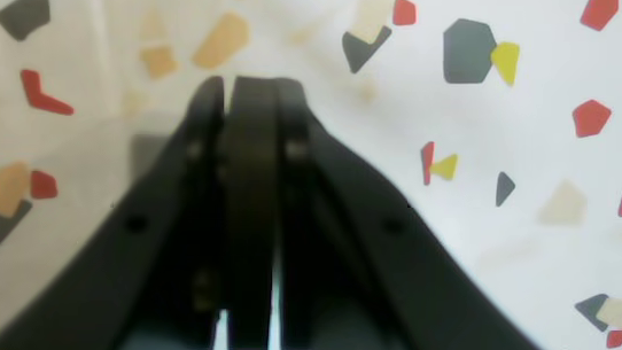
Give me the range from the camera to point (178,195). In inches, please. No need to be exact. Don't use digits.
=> Three inches.
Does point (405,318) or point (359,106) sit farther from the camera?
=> Point (359,106).
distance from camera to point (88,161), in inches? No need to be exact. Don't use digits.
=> Five inches.
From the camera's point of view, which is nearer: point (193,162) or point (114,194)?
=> Point (193,162).
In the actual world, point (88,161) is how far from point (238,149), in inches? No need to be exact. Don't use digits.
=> Two inches.
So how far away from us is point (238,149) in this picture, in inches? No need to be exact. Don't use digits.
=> Four inches.
